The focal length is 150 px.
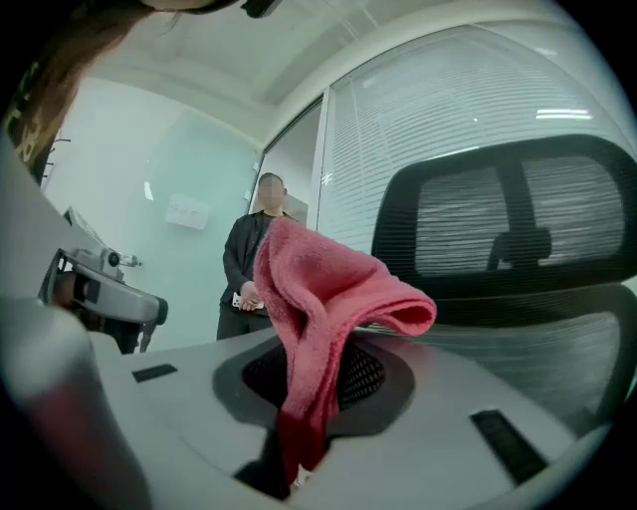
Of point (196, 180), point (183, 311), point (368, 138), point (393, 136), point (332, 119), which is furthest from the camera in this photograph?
point (196, 180)

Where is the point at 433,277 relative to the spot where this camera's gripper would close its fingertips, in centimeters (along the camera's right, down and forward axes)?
(12.7, -2.6, 2.8)

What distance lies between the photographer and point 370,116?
0.484m

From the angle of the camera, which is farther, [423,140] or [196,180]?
[196,180]

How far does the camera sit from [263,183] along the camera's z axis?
0.914 m

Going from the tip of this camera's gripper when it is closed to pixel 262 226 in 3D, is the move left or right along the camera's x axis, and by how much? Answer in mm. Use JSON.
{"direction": "left", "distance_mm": 344}

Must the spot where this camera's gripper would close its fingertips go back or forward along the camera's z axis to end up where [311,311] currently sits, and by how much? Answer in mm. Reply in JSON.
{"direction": "back", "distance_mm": 44}

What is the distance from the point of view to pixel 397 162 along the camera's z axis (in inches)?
14.64

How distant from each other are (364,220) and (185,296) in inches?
46.96

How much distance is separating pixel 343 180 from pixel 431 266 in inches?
17.89

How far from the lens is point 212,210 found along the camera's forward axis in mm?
1008

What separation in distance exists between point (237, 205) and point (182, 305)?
88.4cm

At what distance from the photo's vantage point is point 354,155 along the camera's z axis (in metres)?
0.496

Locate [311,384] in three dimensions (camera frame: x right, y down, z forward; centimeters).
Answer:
(-0.4, 6.5, 5.9)

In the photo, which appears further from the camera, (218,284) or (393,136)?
(218,284)

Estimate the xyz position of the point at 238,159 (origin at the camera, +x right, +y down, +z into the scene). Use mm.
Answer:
(-761, -863, 1187)

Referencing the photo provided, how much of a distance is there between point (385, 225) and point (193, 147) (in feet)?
5.198

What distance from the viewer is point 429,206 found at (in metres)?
0.131

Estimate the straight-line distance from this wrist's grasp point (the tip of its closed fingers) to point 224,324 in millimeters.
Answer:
819

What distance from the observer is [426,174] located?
5.34 inches

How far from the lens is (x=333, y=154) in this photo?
57.9 cm

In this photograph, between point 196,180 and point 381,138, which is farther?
point 196,180

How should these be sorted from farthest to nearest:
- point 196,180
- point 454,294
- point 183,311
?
point 196,180 → point 183,311 → point 454,294

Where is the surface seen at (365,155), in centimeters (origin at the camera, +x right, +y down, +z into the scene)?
(16.3, -33.4, 46.1)

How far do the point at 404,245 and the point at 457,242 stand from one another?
0.057 meters

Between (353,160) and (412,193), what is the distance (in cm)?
44.7

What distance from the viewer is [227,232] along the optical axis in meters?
1.088
